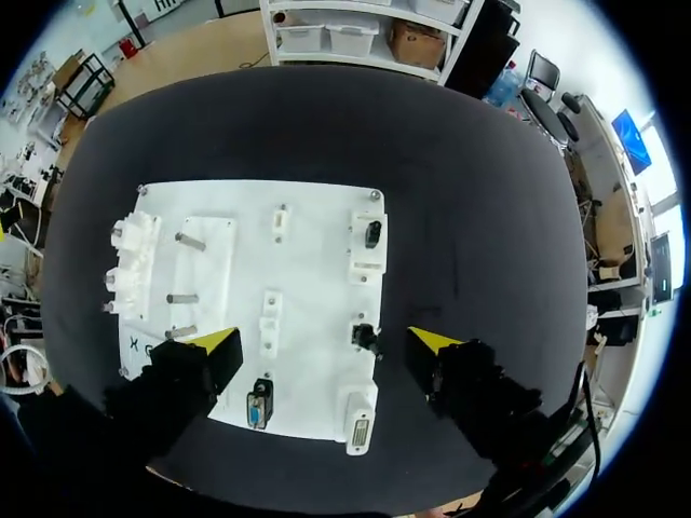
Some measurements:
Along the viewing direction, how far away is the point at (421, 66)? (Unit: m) 0.979 m
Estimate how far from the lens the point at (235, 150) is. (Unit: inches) 9.0 in
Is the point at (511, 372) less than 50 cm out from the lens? yes
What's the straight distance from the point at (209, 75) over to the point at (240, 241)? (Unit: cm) 32.1 cm
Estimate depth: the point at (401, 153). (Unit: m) 0.236 m
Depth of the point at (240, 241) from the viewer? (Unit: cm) 20.1 cm
